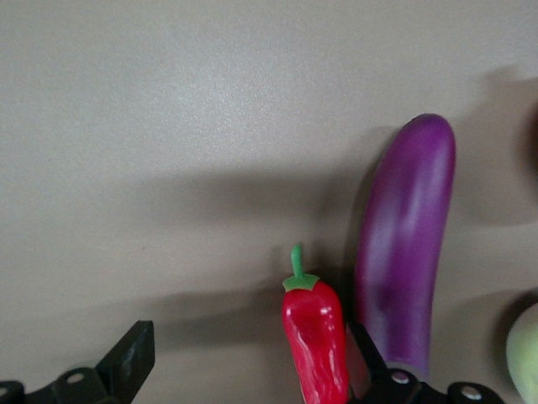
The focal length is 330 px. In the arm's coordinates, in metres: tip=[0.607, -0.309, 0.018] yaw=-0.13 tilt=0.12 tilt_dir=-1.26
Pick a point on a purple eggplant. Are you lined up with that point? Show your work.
Purple eggplant: at (406, 212)
Spot straight below the gripper: (251, 304)
Error right in the image ≈ 0.073 m
Error up in the image ≈ 0.059 m
Image right, in the arm's axes = (cos(yaw), sin(yaw)) = (cos(-0.13), sin(-0.13)) = (0.992, -0.130)
Image up, in the arm's axes = (-sin(yaw), cos(yaw)) = (0.130, 0.992)
Move = error right · image right + error up · image up = 0.073 · (0.992, -0.130) + 0.059 · (0.130, 0.992) = (0.080, 0.049) m
New position = tip + move = (0.607, -0.309) + (0.080, 0.049) = (0.687, -0.260) m
Distance to move = √(0.080² + 0.049²) = 0.094 m
Lined up (within 0.02 m)? 0.094 ≥ 0.02, so no
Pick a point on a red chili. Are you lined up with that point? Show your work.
Red chili: at (313, 317)
Spot straight below the gripper: (251, 304)
Error right in the image ≈ 0.032 m
Error up in the image ≈ 0.004 m
Image right, in the arm's axes = (cos(yaw), sin(yaw)) = (cos(-0.13), sin(-0.13)) = (0.992, -0.130)
Image up, in the arm's axes = (-sin(yaw), cos(yaw)) = (0.130, 0.992)
Move = error right · image right + error up · image up = 0.032 · (0.992, -0.130) + 0.004 · (0.130, 0.992) = (0.032, 0.000) m
New position = tip + move = (0.607, -0.309) + (0.032, 0.000) = (0.639, -0.309) m
Distance to move = √(0.032² + 0.000²) = 0.032 m
Lined up (within 0.02 m)? 0.032 ≥ 0.02, so no
